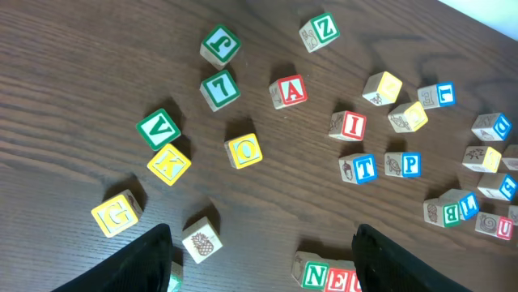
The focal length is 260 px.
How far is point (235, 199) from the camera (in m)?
0.297
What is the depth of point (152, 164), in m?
0.245
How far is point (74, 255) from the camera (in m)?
0.252
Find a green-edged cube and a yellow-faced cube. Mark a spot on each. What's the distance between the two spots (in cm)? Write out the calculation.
Green-edged cube: at (157, 128), depth ≈ 24.6 cm
Yellow-faced cube: at (170, 163), depth ≈ 24.9 cm
Gap across the image ≈ 3.5 cm
Depth gap = 24.9 - 24.6 = 0.3 cm
Total distance = sqrt(gap across the image^2 + depth gap^2) = sqrt(3.5^2 + 0.3^2) = 3.5 cm
